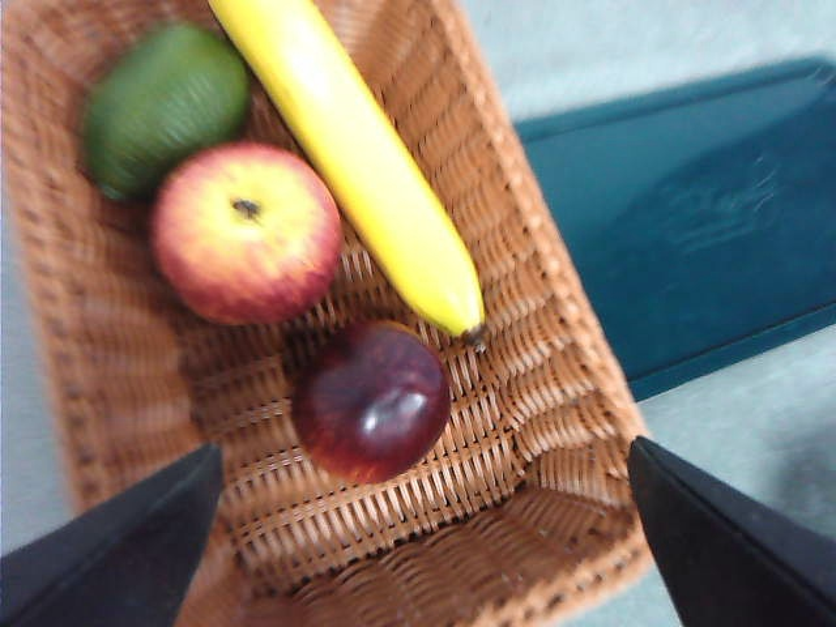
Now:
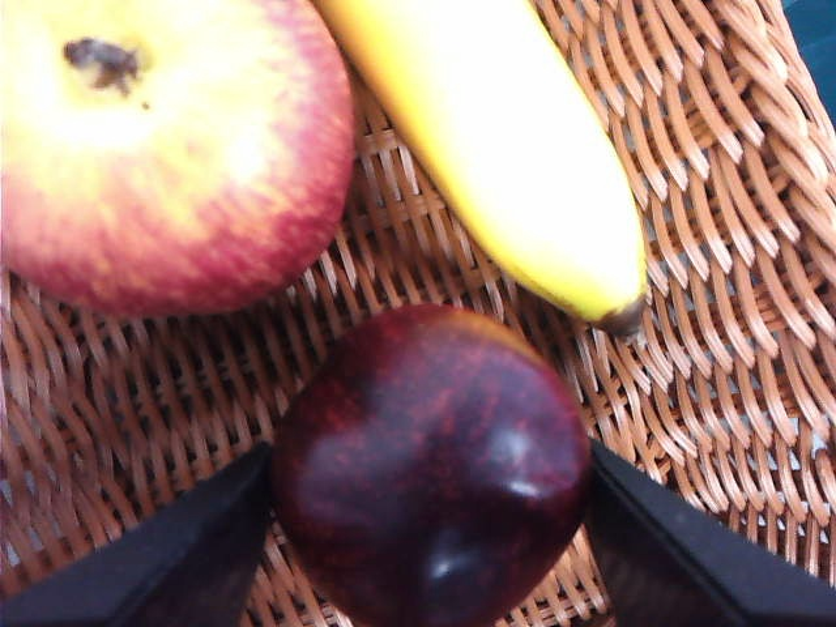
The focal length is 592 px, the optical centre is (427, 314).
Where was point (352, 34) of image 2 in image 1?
[343, 196]
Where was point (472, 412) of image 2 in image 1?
[391, 354]
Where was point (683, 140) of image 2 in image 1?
[503, 251]
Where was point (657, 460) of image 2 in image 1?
[505, 429]
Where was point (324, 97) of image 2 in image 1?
[330, 224]
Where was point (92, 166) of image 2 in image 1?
[238, 246]
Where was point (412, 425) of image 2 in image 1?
[365, 359]
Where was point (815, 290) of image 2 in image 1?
[558, 322]
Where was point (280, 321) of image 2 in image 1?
[292, 341]
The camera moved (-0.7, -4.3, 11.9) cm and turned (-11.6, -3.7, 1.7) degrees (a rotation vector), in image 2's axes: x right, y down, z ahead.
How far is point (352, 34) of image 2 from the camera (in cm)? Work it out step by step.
In image 1: (343, 196)
Lens distortion: small
Corrected for the turn = (343, 196) rotated by (11.6, 3.7, -1.7) degrees = (372, 68)
Shift in y = 68 − 34 = 34 px
Pixels from centre = 68 − 314 = -246 px
Depth = (focal length × move down − pixels from centre × move ahead) / shift = (592 × (-4.3) − (-246) × 11.9) / 34 = (-2545.6 − (-2927.4)) / 34 = 381.8 / 34 = 11.2 cm
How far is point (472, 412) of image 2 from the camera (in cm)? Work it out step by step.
In image 1: (391, 354)
Lens distortion: small
Corrected for the turn = (391, 354) rotated by (11.6, 3.7, -1.7) degrees = (429, 234)
Shift in y = 234 − 412 = -178 px
Pixels from centre = 234 − 314 = -80 px
Depth = (focal length × move down − pixels from centre × move ahead) / shift = (592 × (-4.3) − (-80) × 11.9) / (-178) = (-2545.6 − (-952)) / (-178) = -1593.6 / (-178) = 9.0 cm
